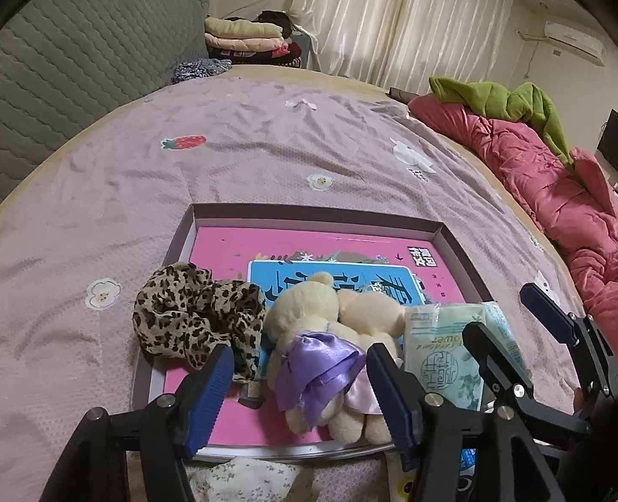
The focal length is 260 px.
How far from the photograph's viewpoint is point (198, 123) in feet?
1.46

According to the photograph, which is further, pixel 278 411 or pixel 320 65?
pixel 320 65

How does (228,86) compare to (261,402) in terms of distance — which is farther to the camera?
(228,86)

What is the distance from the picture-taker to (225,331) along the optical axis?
0.16 m

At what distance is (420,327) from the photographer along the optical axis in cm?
15.2

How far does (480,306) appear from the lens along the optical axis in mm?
143

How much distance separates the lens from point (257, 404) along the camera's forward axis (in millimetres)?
150

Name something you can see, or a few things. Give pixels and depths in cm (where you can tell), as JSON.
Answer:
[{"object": "leopard-print cloth", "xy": [194, 313], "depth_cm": 16.6}, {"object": "cream teddy bear", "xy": [326, 326]}, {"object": "flat box", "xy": [446, 235], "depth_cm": 30.3}, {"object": "bed", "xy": [261, 151], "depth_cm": 39.0}, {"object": "white flowery cloth", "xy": [246, 488], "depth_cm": 8.3}]

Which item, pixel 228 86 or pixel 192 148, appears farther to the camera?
pixel 228 86

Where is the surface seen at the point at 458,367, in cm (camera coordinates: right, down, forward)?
(9.5, 7.0, 13.3)

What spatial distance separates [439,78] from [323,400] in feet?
3.55

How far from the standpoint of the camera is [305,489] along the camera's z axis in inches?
3.65

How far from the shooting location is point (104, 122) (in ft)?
1.46

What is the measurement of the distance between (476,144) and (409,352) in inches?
37.50

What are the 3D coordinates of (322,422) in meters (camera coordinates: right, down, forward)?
(0.007, 0.085, 0.110)

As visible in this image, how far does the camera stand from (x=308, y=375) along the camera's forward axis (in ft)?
0.39

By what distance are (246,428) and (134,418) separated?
0.328 feet

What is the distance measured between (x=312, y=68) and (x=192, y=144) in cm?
247.0
